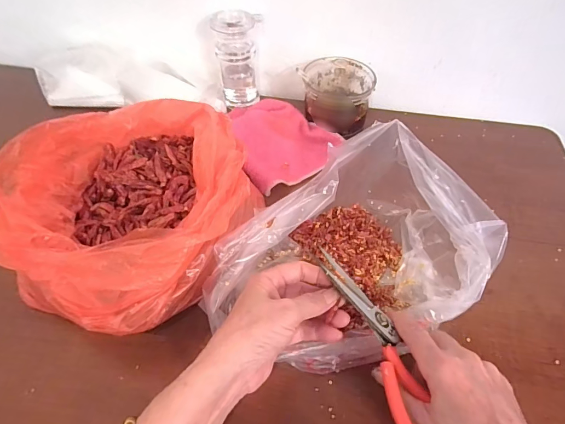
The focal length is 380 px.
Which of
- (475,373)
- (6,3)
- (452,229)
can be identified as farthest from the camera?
(6,3)

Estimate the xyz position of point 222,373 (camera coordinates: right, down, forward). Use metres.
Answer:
(-0.040, 0.109, 0.259)

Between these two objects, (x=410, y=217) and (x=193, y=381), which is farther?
(x=410, y=217)

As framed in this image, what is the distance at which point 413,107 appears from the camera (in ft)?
1.940

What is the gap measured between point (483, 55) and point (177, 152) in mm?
451

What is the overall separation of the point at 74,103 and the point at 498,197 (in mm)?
656

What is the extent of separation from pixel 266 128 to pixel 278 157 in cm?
5.1

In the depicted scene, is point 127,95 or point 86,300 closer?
point 86,300

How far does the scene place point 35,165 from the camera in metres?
0.399

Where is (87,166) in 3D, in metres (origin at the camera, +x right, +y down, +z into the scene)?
(-0.216, -0.051, 0.446)

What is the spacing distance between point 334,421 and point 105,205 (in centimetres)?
32.3

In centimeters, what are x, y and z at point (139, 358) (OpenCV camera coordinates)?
(-13.1, 13.6, 36.4)

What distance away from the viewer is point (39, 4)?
0.754 m

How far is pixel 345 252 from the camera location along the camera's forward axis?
0.388 metres

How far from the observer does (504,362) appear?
34.4 cm

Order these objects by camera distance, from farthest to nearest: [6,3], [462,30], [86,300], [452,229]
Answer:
[6,3] > [462,30] > [452,229] > [86,300]

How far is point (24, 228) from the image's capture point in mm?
342

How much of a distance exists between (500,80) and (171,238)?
1.772 feet

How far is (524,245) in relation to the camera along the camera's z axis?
43.4cm

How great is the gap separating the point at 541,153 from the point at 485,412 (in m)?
0.462

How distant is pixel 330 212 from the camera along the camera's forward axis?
17.38 inches

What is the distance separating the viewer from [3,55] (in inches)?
29.91

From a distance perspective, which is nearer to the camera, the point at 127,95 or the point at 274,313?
the point at 274,313
